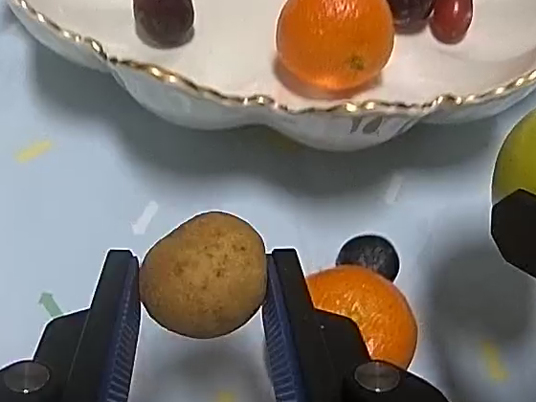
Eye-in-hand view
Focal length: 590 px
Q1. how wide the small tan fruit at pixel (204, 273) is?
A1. 2.7 centimetres

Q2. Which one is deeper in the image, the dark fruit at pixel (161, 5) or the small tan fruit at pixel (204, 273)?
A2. the dark fruit

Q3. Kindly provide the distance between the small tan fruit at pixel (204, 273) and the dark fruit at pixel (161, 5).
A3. 15.7 centimetres

